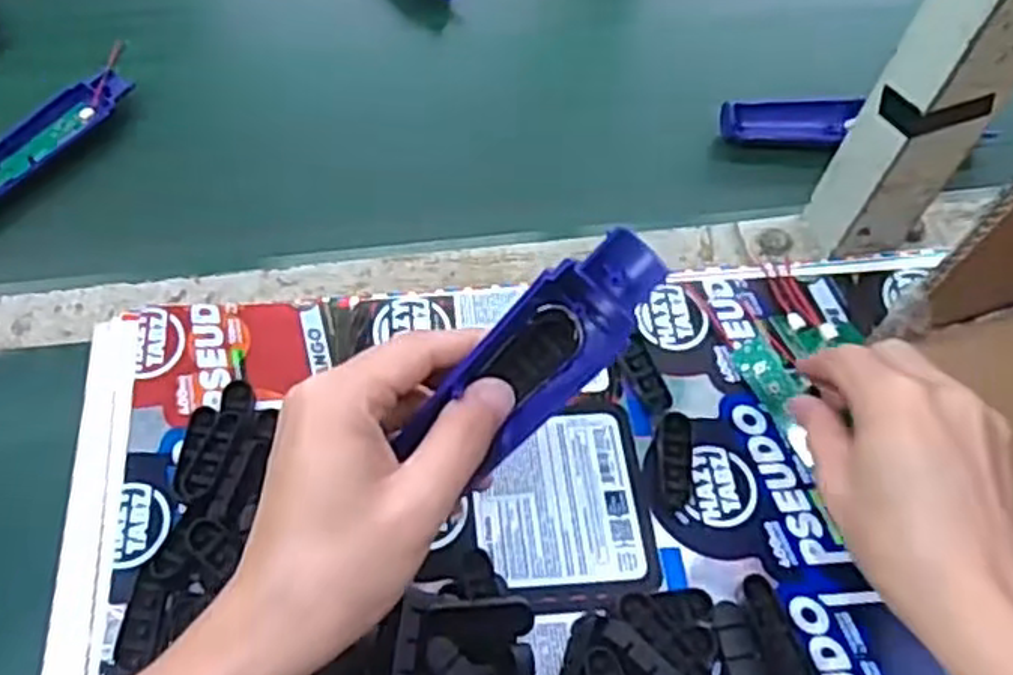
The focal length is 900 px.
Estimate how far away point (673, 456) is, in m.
0.45
